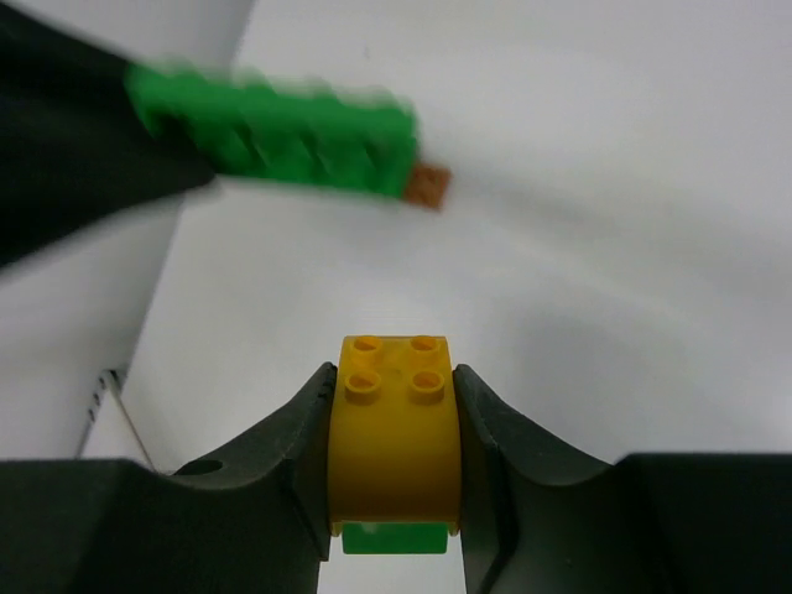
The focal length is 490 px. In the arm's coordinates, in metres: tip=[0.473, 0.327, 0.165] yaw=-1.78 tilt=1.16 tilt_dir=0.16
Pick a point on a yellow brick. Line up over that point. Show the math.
Yellow brick: pixel (394, 452)
Spot straight below the gripper: (587, 381)
Offset right in the picture ≈ 0.022 m (measured in the arm's xy plane; from this camera angle, the point appears left of the landing spot)
Offset up in the picture ≈ -0.019 m
Picture right, in the arm's axes = (cos(yaw), sin(yaw)) = (cos(-1.78), sin(-1.78)) = (-0.208, -0.978)
Picture up, in the arm's axes = (-sin(yaw), cos(yaw)) = (0.978, -0.208)
Move = offset right · picture right + offset up · picture up = 0.022 · (-0.208, -0.978) + (-0.019) · (0.978, -0.208) = (-0.023, -0.018) m
New position = tip + move = (0.473, 0.327) + (-0.023, -0.018) = (0.450, 0.309) m
Distance to move = √((-0.023)² + (-0.018)²) = 0.029 m
Lined up before the move (within 0.02 m)? 0.029 ≥ 0.02, so no
